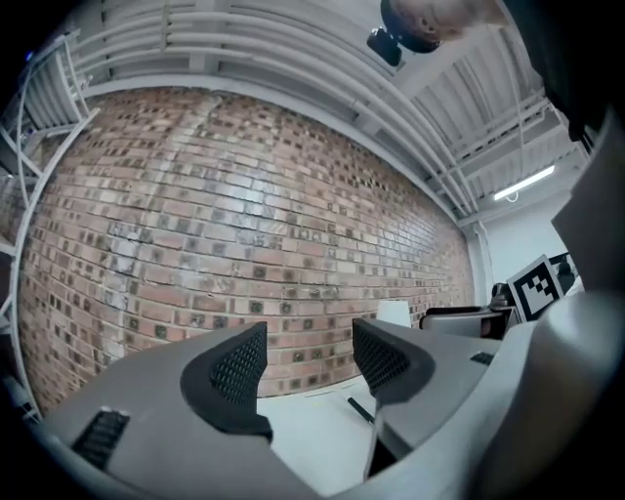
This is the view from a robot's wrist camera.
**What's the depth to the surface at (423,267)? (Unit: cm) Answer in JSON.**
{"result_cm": 106.7}

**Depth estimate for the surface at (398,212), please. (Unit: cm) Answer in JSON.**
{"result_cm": 107.8}

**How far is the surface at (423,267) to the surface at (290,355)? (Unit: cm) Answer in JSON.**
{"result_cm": 120.2}

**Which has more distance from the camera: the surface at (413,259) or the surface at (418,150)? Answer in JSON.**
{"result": "surface at (418,150)"}

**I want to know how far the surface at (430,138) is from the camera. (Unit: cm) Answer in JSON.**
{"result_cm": 135.8}

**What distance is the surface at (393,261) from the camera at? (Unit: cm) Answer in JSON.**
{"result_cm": 87.4}

